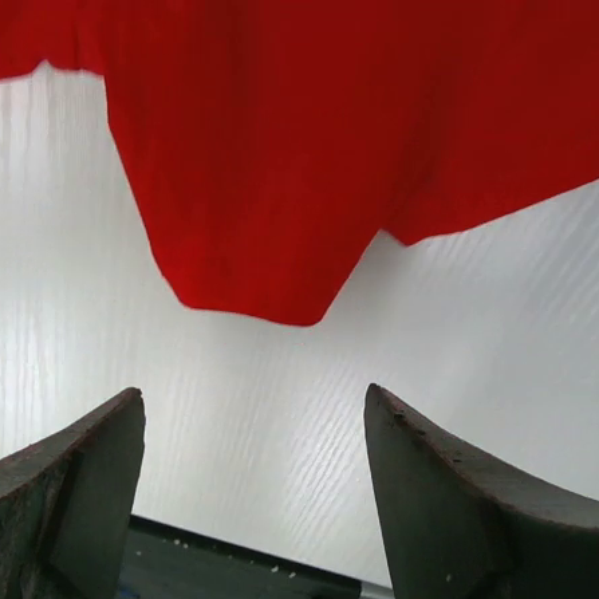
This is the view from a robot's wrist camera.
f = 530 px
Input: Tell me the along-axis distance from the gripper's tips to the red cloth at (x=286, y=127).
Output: Looks like 2.4 inches.
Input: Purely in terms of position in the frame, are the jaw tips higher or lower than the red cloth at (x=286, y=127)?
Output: In the frame, the jaw tips appear lower than the red cloth at (x=286, y=127).
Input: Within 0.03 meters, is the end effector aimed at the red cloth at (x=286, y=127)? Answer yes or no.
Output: No.
